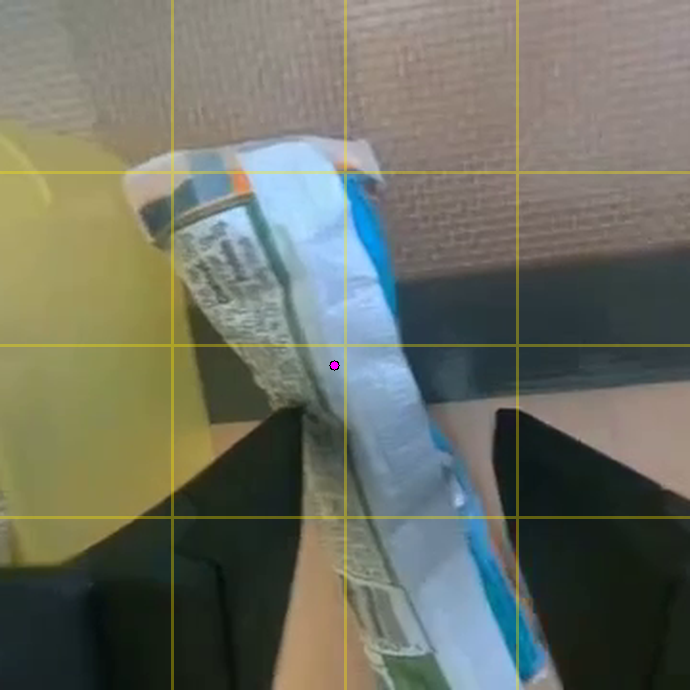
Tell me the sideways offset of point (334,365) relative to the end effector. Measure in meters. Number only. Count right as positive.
-0.010
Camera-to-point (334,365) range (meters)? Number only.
0.093
